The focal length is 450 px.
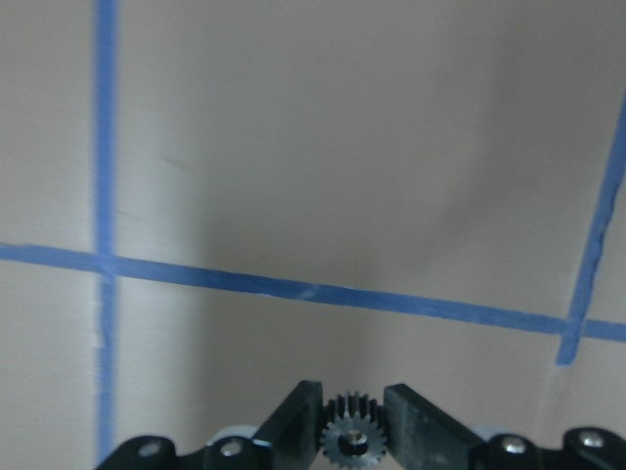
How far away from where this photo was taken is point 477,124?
0.21 m

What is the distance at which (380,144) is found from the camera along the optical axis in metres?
0.22

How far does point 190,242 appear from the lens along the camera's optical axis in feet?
0.75

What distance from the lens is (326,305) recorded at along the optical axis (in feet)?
0.77

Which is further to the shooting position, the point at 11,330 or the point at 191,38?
the point at 11,330

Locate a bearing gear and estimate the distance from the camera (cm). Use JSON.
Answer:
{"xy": [351, 443], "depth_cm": 11.2}

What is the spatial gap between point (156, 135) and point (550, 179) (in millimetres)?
192

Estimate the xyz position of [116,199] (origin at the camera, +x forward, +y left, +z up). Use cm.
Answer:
(22.4, 9.8, 1.9)

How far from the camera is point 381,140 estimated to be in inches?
8.55

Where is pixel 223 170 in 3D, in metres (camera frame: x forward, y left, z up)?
(0.221, 0.045, 0.032)

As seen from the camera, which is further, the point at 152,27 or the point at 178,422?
the point at 178,422

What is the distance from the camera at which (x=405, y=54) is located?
0.21 m

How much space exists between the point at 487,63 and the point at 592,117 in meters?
0.06

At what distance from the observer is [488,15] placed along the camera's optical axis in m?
0.20

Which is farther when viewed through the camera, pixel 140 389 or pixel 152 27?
pixel 140 389

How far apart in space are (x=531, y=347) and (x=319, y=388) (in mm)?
151

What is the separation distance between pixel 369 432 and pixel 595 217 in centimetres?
17.2

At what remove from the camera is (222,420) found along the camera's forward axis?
0.25 meters
